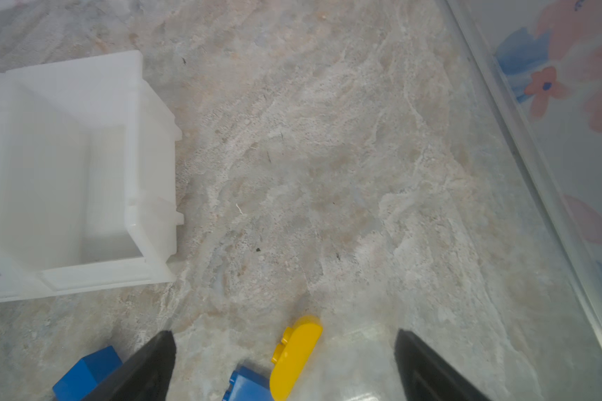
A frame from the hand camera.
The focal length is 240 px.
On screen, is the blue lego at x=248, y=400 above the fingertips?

No.

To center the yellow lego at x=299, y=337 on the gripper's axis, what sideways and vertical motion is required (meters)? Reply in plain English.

The in-plane displacement from the gripper axis to the yellow lego at x=299, y=337 amounts to 0.013m right and 0.082m down.

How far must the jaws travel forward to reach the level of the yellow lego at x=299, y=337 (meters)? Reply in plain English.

In the pointing direction, the distance still to close between the jaws and the yellow lego at x=299, y=337 is 0.063m.

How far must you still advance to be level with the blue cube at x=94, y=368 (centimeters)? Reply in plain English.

The forward offset of the blue cube at x=94, y=368 from the gripper's fingertips along the approach axis is 6.2cm.

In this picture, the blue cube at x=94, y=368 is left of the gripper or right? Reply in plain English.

From the hand's current position, the blue cube at x=94, y=368 is to the left.

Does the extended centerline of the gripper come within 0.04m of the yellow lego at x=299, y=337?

No.

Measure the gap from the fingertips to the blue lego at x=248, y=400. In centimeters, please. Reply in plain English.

The gap between the jaw tips and the blue lego at x=248, y=400 is about 14.8cm.

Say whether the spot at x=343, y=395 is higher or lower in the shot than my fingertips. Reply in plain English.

The spot at x=343, y=395 is lower in the shot.

